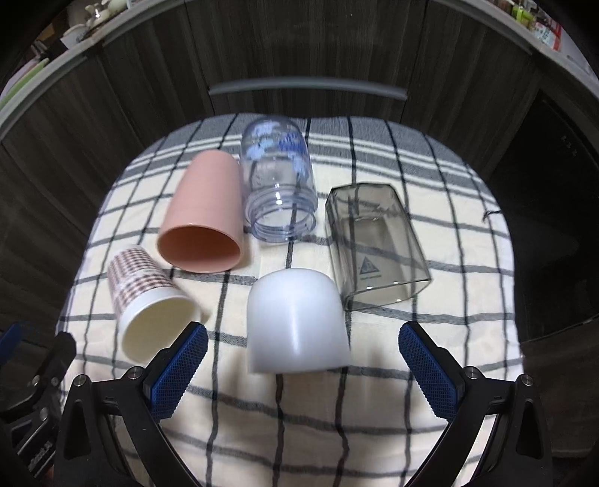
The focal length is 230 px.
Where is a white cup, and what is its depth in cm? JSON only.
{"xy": [296, 323], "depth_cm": 12.7}
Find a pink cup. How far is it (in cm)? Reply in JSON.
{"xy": [200, 237], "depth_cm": 20.2}
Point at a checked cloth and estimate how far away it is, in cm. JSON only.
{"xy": [360, 423], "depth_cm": 14.7}
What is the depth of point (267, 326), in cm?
12.9
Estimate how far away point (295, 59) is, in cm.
44.9
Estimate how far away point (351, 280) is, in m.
0.150
